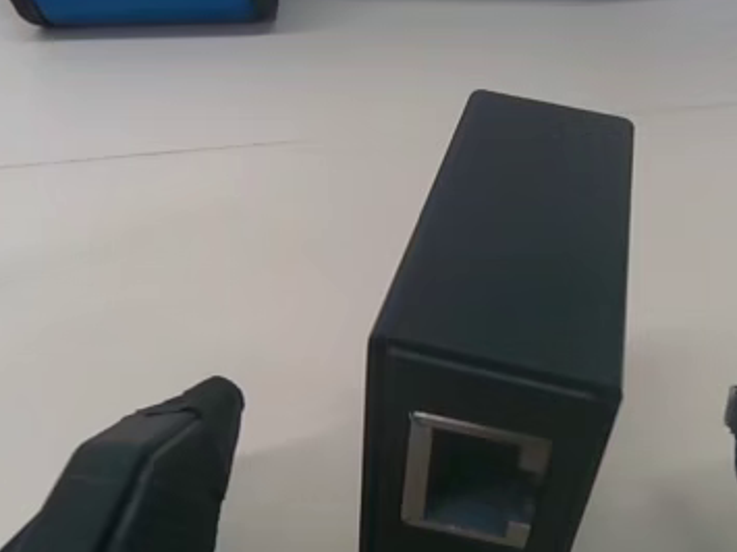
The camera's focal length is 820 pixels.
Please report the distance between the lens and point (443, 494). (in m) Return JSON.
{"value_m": 0.073}
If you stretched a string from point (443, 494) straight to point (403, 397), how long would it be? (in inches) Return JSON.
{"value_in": 0.4}
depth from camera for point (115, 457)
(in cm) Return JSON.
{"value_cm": 7.3}
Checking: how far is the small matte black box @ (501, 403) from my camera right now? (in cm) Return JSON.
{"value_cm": 6.7}
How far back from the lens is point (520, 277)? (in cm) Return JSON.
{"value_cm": 7.5}
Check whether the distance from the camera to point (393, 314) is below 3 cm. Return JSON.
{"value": false}
